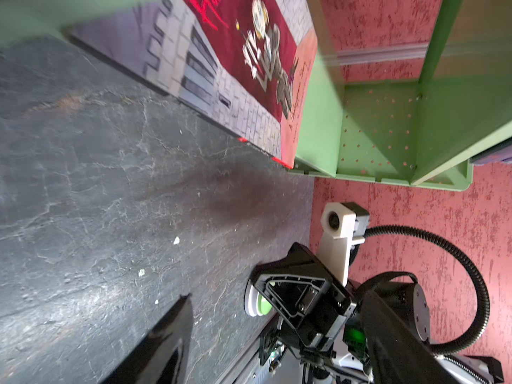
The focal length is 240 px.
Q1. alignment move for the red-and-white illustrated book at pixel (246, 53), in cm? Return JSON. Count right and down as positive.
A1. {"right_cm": -2.0, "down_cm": -8.2}

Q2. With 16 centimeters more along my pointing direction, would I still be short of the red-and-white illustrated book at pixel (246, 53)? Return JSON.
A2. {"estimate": false}

